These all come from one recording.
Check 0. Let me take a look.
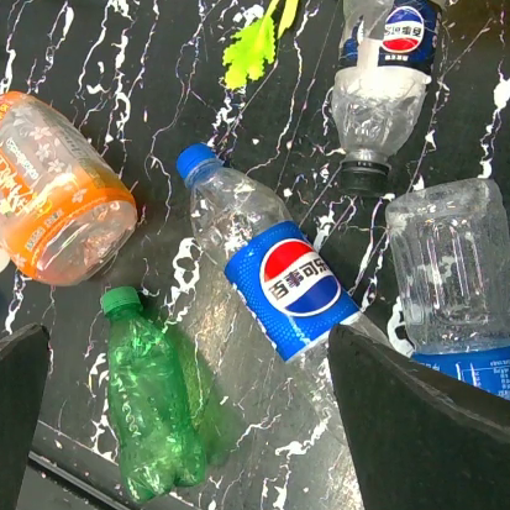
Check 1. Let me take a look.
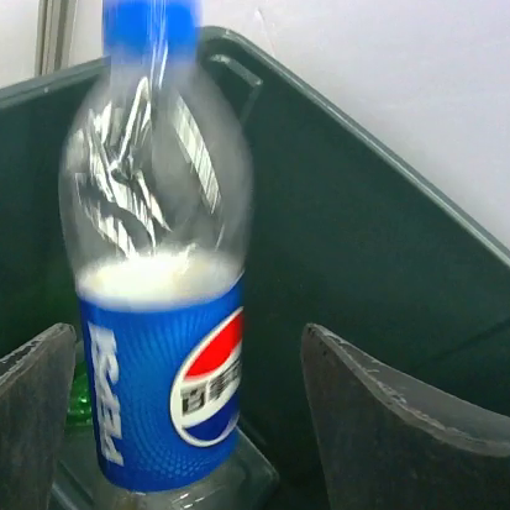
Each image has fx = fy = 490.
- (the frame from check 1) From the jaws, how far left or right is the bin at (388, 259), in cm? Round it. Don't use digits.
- Right: thirteen centimetres
